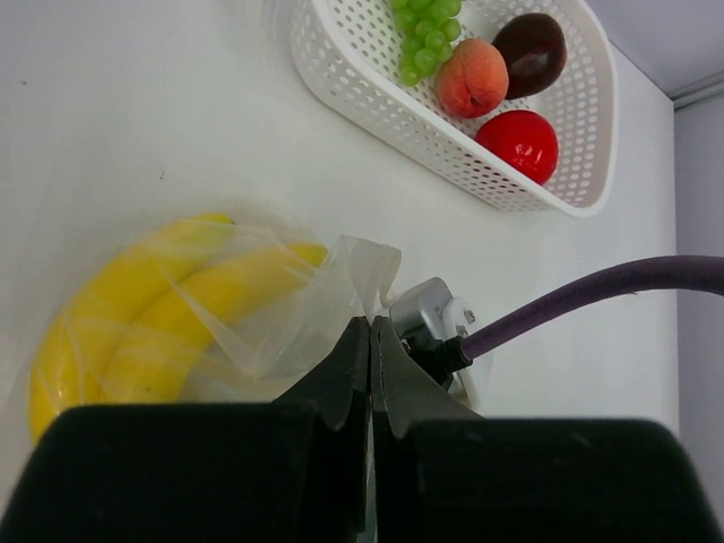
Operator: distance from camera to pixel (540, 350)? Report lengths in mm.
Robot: The camera sees pixel (540, 350) at a depth of 482 mm.
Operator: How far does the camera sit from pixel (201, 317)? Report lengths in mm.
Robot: Pixel (201, 317) is at a depth of 273 mm.
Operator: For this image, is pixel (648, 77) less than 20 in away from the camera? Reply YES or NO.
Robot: NO
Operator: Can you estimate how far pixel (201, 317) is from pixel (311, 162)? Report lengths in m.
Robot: Going straight from pixel (311, 162) to pixel (201, 317) covers 0.150 m.
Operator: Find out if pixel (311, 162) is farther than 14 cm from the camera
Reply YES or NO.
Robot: YES
